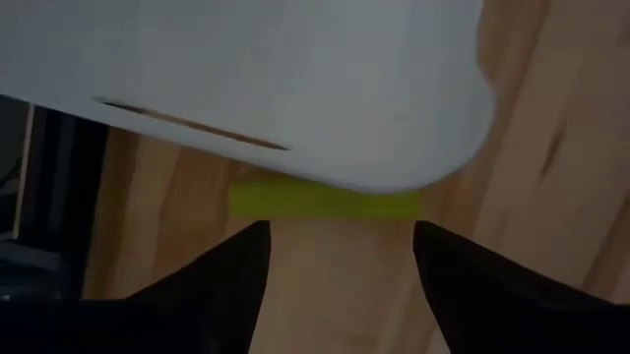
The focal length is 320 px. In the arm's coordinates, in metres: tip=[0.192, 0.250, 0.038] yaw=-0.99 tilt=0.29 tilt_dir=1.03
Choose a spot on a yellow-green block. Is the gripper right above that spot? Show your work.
Yellow-green block: pixel (325, 201)
Spot straight below the gripper: (349, 217)
Gap right in the picture ~ -0.011 m
Gap up in the picture ~ 0.007 m
Picture right, in the arm's axes = (cos(yaw), sin(yaw)) = (cos(-0.99), sin(-0.99)) = (0.549, -0.836)
Picture up, in the arm's axes = (-sin(yaw), cos(yaw)) = (0.836, 0.549)
Move = gap right * picture right + gap up * picture up = -0.011 * (0.549, -0.836) + 0.007 * (0.836, 0.549) = (0.000, 0.013) m
Goal = tip + move = (0.192, 0.250) + (0.000, 0.013) = (0.192, 0.263) m
Length of the move = sqrt(0.000**2 + 0.013**2) = 0.013 m
Lined up (within 0.02 m)? 0.013 < 0.02, so yes
